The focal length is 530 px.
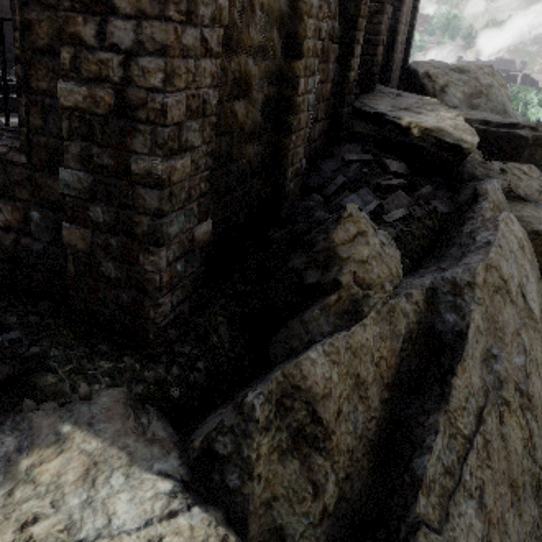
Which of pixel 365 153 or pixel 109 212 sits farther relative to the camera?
pixel 365 153

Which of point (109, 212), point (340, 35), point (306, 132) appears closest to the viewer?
point (109, 212)

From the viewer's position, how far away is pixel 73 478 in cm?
472

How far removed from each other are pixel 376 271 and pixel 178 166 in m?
3.71

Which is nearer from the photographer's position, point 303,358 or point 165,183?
point 165,183

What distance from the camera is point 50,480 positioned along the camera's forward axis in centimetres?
466

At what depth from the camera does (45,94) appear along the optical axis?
585 cm

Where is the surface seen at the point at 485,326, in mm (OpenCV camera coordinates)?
(3544, 874, 9418)

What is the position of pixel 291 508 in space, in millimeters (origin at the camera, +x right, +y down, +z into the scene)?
(171, 2386, 5607)

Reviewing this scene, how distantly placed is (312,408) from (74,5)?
4901 mm

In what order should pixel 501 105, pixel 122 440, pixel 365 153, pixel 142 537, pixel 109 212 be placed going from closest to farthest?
1. pixel 142 537
2. pixel 122 440
3. pixel 109 212
4. pixel 365 153
5. pixel 501 105

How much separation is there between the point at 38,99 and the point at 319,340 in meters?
4.51

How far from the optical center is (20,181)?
6440mm

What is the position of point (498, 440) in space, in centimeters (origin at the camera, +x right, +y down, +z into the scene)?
(336, 251, 857)

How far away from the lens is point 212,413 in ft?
20.6

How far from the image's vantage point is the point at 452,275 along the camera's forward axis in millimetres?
9706

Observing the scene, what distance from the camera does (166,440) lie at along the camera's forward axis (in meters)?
5.57

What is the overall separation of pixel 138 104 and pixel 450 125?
1244 cm

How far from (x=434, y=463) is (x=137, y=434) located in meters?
3.90

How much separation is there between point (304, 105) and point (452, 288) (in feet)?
13.9

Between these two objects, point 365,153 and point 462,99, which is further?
point 462,99

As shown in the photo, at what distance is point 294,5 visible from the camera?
866 centimetres

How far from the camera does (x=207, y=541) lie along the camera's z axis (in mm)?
4623
